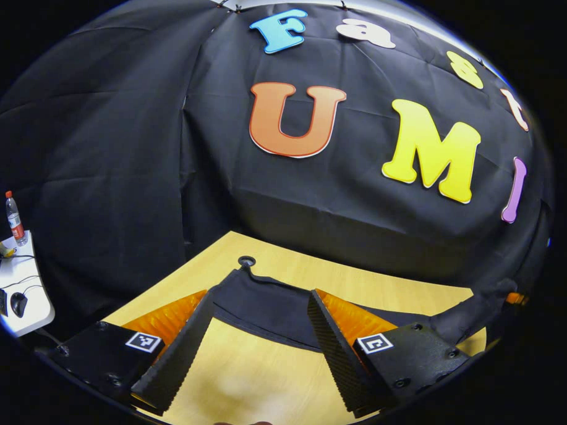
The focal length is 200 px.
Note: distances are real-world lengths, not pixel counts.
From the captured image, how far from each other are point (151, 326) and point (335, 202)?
0.59m

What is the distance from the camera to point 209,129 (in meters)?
0.64

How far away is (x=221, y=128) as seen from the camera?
64.0 centimetres

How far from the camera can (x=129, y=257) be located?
65.2cm

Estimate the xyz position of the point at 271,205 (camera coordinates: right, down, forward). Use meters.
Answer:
(-0.039, -0.027, 0.664)

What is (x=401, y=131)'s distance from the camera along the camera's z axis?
1.605 ft

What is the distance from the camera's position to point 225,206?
0.75 meters

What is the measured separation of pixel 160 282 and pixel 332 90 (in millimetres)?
820

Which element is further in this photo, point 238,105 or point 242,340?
point 238,105

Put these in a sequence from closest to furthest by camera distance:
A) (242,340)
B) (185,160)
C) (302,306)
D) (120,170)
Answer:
(242,340)
(302,306)
(120,170)
(185,160)

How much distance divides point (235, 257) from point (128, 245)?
1.659ft

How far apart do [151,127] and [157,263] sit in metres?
0.67

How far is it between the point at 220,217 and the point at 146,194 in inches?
12.92

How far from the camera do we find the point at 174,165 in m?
0.69

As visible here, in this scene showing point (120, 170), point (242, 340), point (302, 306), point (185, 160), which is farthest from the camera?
point (185, 160)

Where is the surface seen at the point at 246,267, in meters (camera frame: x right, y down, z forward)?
(-0.102, 0.174, 0.525)

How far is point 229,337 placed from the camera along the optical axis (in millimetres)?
307

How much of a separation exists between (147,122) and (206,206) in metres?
0.47

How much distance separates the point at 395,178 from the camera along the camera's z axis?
0.54 m

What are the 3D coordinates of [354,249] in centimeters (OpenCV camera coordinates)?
(24.8, 14.5, 64.3)

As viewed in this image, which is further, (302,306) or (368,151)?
(368,151)

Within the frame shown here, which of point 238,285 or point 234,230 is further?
point 234,230

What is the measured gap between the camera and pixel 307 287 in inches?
20.19
